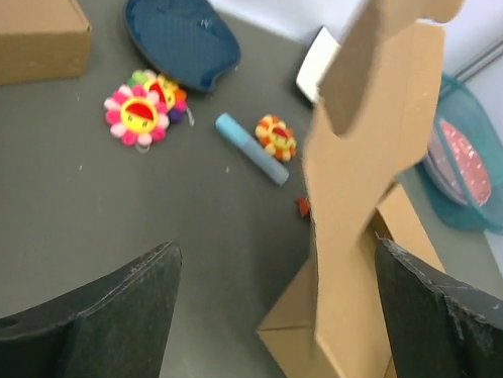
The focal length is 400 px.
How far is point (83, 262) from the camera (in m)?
0.346
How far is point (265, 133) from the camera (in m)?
0.529
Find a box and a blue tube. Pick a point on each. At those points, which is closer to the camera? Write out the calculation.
Box: pixel (18, 26), depth: about 34.2 cm
Blue tube: pixel (235, 134), depth: about 50.0 cm
Depths: 34.2 < 50.0
Closer: box
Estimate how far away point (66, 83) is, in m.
0.415
